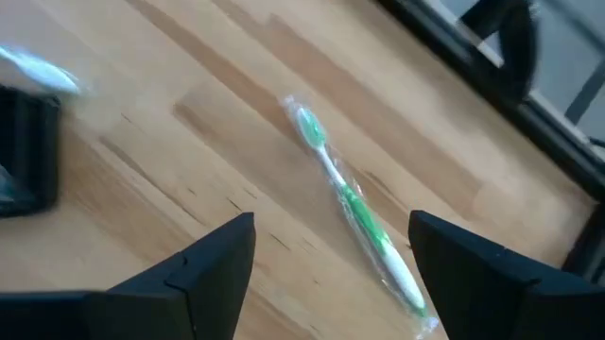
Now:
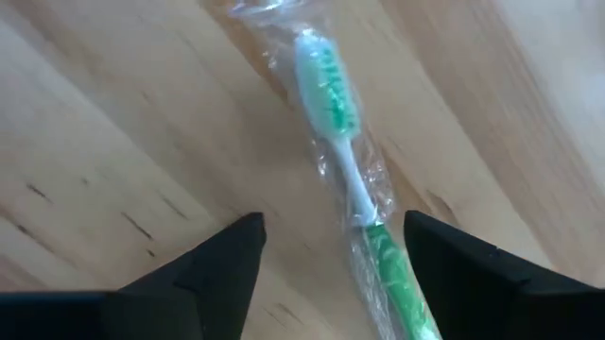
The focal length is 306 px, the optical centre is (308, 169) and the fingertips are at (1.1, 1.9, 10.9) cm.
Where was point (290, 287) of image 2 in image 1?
[305, 226]
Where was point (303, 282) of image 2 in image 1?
[311, 223]
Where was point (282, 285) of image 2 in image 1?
[301, 226]
